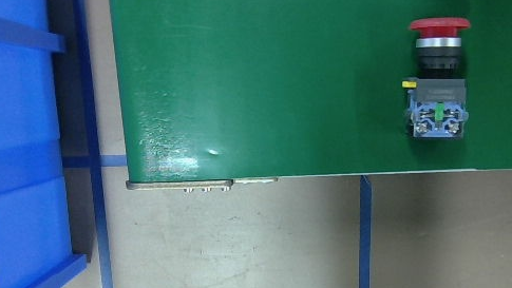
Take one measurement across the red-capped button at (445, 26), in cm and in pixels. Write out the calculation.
Physical span ≈ 4.0 cm
Edge pixels: (411, 28), (470, 25)
Span in pixels = sqrt((470 - 411)^2 + (28 - 25)^2) = 59 px
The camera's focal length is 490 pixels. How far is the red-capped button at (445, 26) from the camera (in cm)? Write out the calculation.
Depth = focal length * physical span / span in pixels = 490 * 4.0 / 59 = 33.2 cm
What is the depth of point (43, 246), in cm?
39.2
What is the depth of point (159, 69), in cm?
35.0
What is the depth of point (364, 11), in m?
0.34
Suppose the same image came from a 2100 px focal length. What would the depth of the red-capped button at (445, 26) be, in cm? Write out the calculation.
Depth = focal length * physical span / span in pixels = 2100 * 4.0 / 59 = 142.4 cm
